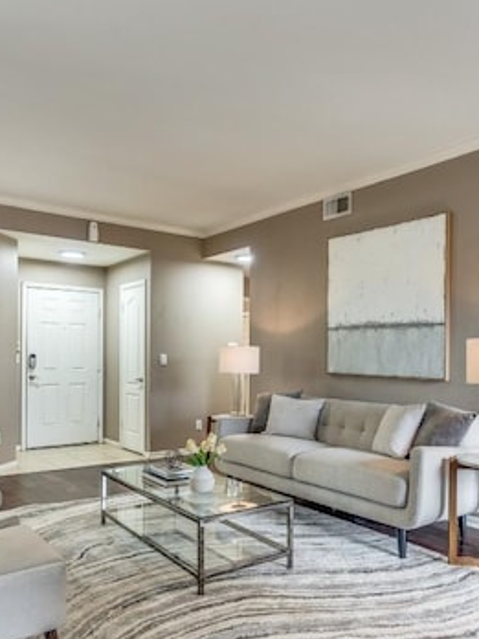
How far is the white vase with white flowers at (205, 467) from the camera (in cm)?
325.2
